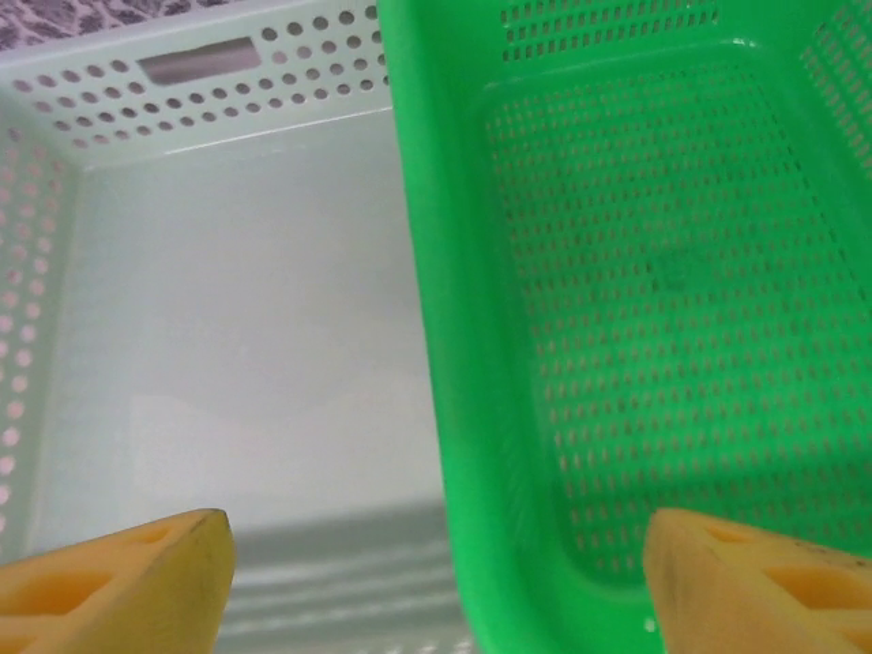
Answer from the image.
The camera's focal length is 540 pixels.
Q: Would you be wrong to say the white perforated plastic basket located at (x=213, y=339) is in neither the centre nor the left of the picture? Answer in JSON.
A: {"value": "yes"}
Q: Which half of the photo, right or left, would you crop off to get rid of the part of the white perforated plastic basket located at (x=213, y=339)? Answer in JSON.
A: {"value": "left"}
